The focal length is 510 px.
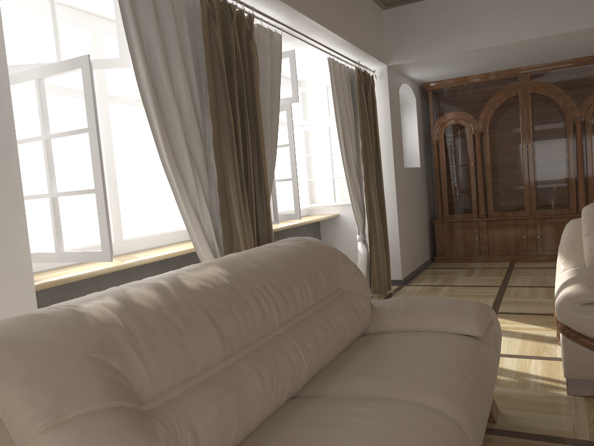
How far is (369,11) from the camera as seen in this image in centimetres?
483

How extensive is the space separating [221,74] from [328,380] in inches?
66.6

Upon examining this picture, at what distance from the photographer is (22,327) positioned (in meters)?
1.15

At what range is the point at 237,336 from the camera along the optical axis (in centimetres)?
155

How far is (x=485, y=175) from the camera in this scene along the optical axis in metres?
6.40

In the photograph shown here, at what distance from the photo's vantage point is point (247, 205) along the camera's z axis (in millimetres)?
2862

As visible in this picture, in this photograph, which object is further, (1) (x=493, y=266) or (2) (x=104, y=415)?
(1) (x=493, y=266)

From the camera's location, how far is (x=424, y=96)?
688 cm

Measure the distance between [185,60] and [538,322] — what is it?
10.00 feet

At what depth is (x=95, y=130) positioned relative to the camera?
2264mm

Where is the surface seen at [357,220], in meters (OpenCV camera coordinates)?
(0.58, -0.02, 4.90)

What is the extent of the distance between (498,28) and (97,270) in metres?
4.17

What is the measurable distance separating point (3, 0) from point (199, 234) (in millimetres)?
1488

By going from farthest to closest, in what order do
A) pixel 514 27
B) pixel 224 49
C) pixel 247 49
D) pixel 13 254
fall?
pixel 514 27
pixel 247 49
pixel 224 49
pixel 13 254

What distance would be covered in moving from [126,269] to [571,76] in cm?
532

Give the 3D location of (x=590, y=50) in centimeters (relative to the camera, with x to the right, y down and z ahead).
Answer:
(310, -182, 543)

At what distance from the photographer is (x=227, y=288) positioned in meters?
1.65

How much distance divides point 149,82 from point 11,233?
88 centimetres

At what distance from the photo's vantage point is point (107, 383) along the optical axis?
110cm

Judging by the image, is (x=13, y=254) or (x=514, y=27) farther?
(x=514, y=27)

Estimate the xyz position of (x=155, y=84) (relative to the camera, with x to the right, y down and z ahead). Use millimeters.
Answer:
(-677, -661, 2457)

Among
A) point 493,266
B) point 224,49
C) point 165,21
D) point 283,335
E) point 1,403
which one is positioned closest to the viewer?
point 1,403
